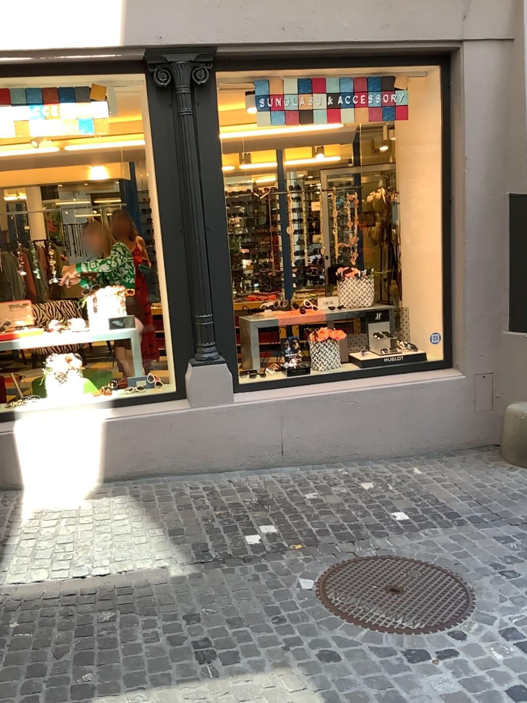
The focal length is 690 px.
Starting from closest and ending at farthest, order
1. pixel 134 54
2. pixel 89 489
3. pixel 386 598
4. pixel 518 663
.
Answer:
pixel 518 663 → pixel 386 598 → pixel 134 54 → pixel 89 489

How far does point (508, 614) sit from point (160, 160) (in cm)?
332

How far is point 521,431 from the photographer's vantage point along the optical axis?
4785mm

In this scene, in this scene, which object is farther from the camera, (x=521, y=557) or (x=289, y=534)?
(x=289, y=534)

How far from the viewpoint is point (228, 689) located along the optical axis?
2489 mm

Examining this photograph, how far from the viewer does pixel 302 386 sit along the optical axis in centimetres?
496

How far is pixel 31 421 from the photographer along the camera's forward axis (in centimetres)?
451

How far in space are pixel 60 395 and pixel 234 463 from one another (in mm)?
1288

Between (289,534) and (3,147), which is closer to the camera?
(289,534)

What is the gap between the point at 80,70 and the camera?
14.1ft

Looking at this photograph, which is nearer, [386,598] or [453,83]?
[386,598]

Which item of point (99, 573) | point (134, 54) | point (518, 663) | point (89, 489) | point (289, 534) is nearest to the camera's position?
point (518, 663)

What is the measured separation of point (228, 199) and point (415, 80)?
1.58m

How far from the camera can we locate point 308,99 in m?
4.66

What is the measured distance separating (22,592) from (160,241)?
93.2 inches

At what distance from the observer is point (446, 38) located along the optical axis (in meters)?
4.63

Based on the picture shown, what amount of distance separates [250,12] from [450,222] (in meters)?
1.95

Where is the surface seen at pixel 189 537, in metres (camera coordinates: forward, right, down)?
(3.84, -0.41, 1.04)

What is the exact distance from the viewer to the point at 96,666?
104 inches

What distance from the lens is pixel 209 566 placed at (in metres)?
3.50

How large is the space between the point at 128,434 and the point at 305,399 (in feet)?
4.11

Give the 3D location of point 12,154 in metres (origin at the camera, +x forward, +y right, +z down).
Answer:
(4.43, -1.61, -1.27)

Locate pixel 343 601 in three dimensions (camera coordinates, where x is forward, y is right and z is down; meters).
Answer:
(3.10, 0.36, 1.13)
